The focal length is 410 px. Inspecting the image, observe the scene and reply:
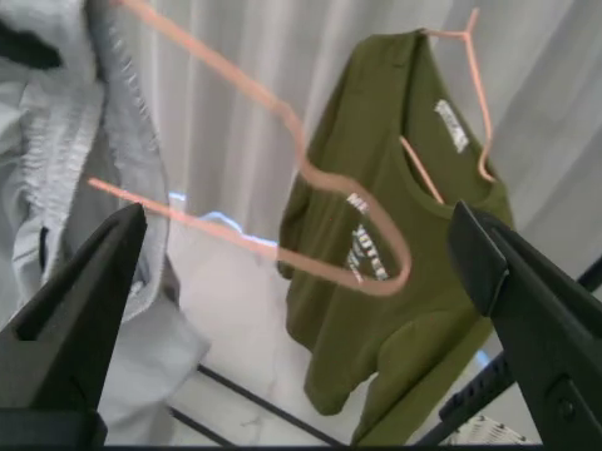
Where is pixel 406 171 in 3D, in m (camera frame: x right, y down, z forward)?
(0.120, -0.063, 0.479)

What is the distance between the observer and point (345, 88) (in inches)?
24.30

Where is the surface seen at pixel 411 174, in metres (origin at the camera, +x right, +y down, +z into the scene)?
(0.125, -0.059, 0.477)

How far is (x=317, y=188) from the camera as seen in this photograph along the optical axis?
2.305ft

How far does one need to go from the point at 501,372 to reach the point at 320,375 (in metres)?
0.28

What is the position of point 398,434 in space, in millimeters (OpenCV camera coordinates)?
(118, 255, 506)

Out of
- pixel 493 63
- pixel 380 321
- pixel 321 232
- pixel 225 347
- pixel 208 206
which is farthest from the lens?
pixel 208 206

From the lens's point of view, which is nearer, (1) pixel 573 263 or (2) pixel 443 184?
(2) pixel 443 184

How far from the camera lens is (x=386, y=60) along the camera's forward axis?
1.702ft

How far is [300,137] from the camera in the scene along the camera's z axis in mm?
1258

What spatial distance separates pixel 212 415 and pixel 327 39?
1050 millimetres

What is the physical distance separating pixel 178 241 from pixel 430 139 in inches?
48.62

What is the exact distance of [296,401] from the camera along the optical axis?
1.17 meters

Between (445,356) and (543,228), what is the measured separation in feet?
2.68

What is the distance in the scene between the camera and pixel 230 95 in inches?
51.29

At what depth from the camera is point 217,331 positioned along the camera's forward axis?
1278 mm

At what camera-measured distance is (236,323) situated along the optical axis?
1.32m

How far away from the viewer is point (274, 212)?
4.877 ft

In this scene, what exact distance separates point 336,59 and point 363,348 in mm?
789

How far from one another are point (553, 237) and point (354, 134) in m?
0.78

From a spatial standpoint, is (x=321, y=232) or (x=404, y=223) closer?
(x=404, y=223)

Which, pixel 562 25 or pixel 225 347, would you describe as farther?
pixel 225 347

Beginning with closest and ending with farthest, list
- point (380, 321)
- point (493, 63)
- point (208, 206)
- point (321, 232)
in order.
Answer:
point (380, 321)
point (321, 232)
point (493, 63)
point (208, 206)
